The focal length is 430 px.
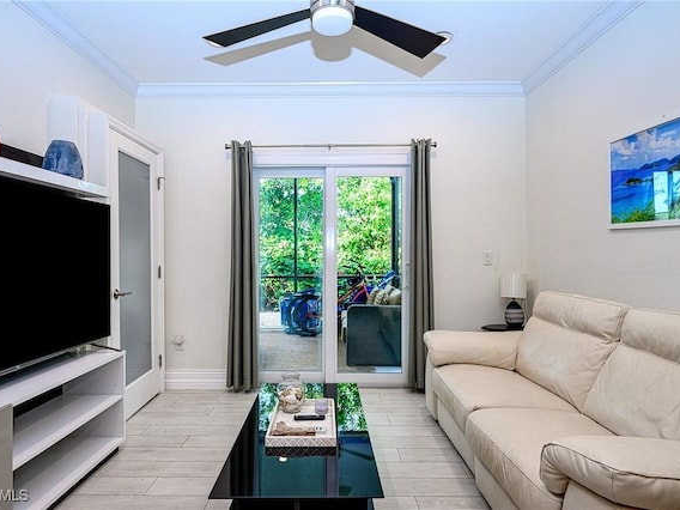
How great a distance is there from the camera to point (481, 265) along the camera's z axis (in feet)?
12.9

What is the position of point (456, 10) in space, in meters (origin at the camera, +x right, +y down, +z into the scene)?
(0.72, -1.52, 2.67)

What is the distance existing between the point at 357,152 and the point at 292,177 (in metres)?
0.64

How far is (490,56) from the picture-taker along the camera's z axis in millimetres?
3336

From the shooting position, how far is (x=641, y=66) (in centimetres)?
249

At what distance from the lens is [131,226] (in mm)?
3225

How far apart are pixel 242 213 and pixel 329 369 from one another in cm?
163

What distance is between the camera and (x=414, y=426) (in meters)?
3.03

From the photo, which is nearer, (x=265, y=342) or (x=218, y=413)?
(x=218, y=413)

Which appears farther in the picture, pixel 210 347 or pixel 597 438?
pixel 210 347

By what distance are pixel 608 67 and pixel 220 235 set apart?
3185mm

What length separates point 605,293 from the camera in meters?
2.82

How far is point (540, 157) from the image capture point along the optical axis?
366 cm

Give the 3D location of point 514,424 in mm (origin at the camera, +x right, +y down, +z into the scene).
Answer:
(798, 778, 1978)

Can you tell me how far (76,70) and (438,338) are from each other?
127 inches

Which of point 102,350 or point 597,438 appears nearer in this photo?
point 597,438

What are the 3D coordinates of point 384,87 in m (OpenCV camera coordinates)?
(0.40, -1.50, 3.84)

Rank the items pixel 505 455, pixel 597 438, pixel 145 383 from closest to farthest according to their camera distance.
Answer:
pixel 597 438
pixel 505 455
pixel 145 383

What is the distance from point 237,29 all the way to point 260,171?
6.30ft

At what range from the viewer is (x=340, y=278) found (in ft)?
13.0

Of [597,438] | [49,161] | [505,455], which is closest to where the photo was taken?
[597,438]

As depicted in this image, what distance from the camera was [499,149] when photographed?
3926mm

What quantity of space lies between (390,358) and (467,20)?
2786 millimetres
